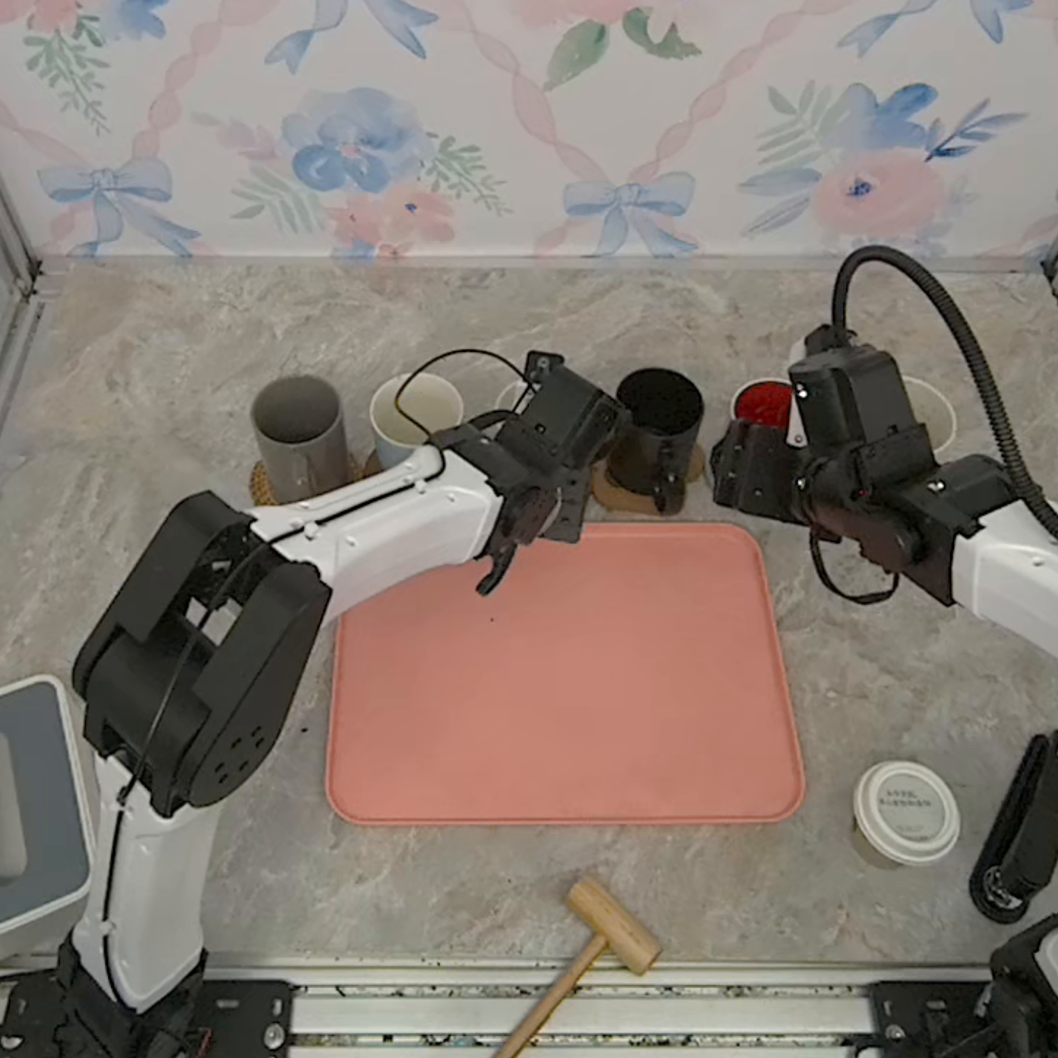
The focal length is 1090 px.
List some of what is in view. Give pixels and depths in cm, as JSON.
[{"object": "white round lidded jar", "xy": [906, 813], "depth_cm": 79.2}, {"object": "wooden mallet", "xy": [624, 943], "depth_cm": 78.0}, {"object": "black stapler", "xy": [1019, 858], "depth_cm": 79.5}]
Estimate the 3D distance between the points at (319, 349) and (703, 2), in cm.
51.5
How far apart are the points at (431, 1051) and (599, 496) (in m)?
0.47
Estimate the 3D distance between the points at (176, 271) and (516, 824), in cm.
70.7
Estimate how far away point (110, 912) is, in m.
0.60
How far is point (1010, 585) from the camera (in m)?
0.57
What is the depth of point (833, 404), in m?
0.68
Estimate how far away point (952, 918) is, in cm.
80.8
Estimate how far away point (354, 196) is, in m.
1.20
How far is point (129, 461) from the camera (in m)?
1.06
